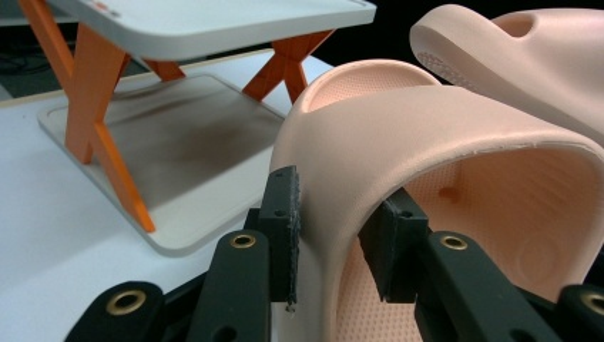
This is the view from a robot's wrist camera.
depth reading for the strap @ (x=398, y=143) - 0.08 meters
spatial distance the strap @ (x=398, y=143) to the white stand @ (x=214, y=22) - 0.13 meters
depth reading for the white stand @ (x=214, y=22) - 0.17 meters
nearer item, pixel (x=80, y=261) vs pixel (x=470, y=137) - pixel (x=470, y=137)
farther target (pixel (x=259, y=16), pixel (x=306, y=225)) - pixel (x=259, y=16)
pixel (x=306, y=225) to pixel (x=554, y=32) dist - 0.21 meters
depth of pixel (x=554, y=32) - 0.19 meters
